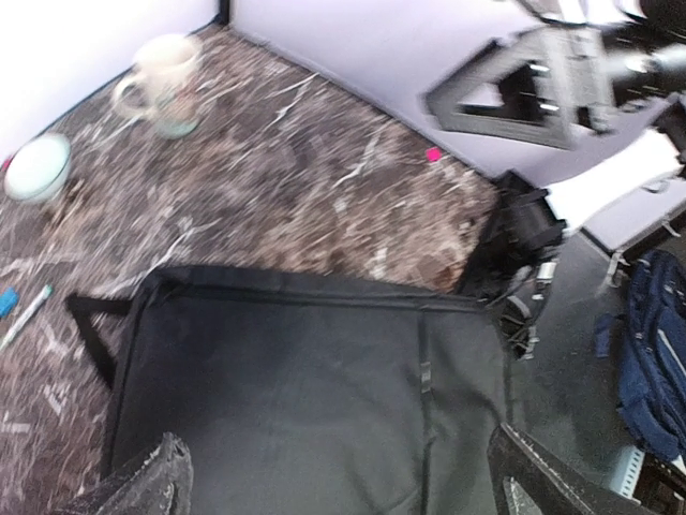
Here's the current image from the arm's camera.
[request] How far does the TCP still need to travel forward to reach the level of the bag strap near <81, 308>?
[reply] 0.265 m.
[request] Find the distance between the fabric near <319, 396> and the camera.
[reply] 0.307 m.
[request] My fingers vs the fabric near <319, 396>: how far apart, left to right?
[reply] Left: 0.015 m.
[request] For the bag strap near <81, 308>, what's the left/right correction for the gripper?
[reply] Left: 0.323 m.
